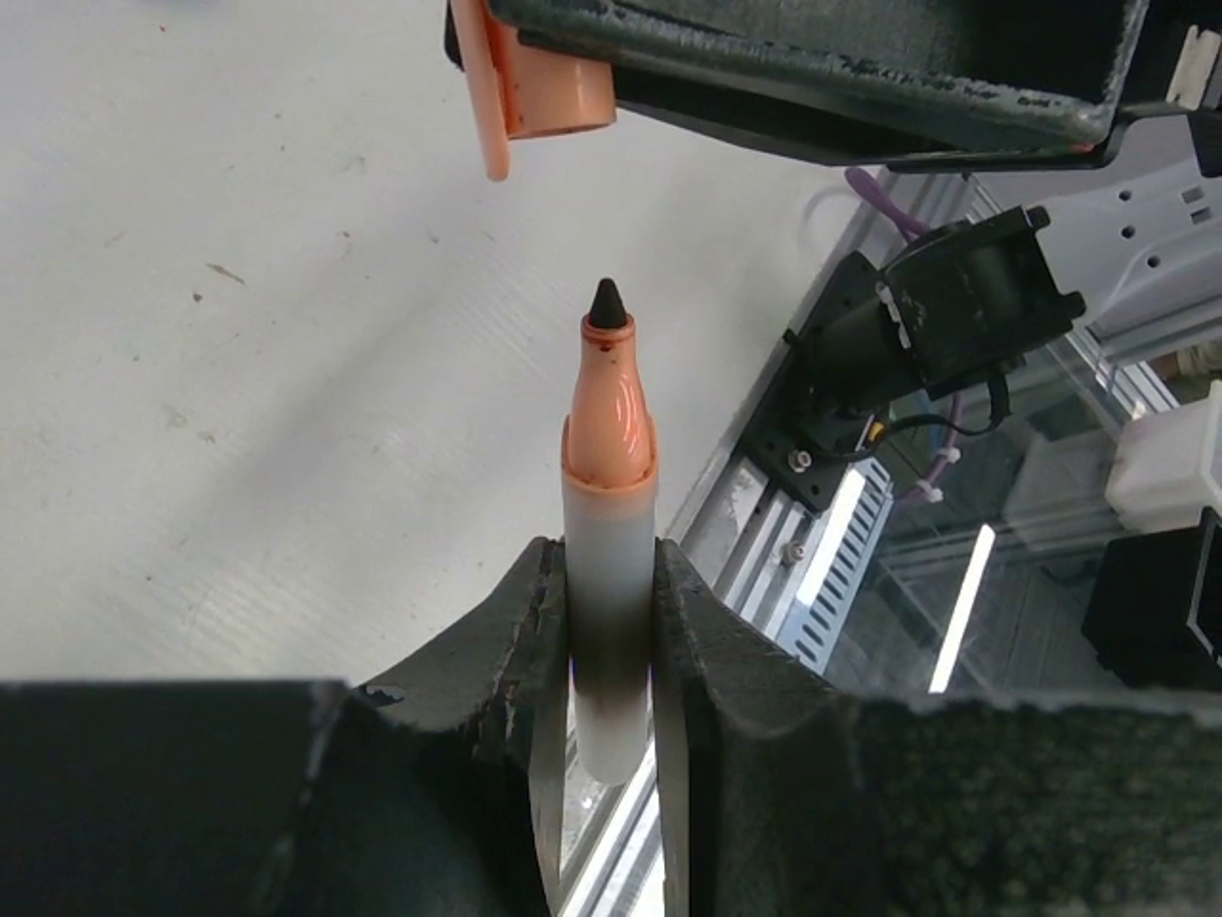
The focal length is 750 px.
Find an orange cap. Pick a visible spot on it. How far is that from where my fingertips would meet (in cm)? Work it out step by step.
Where the fingertips would meet: pixel (612, 557), depth ≈ 14.9 cm
Orange cap: pixel (527, 90), depth ≈ 9.5 cm
Forward = object depth − fingertip depth = 9.5 − 14.9 = -5.4 cm
Right of the fingertips ≈ -1.1 cm
Down from the fingertips ≈ -6.6 cm
Distance = √(forward² + right² + down²) = √((-5.4)² + (-1.1)² + (-6.6)²) = 8.6 cm
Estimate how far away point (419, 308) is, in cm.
35.5
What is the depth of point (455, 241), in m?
0.374
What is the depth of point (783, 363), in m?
0.470
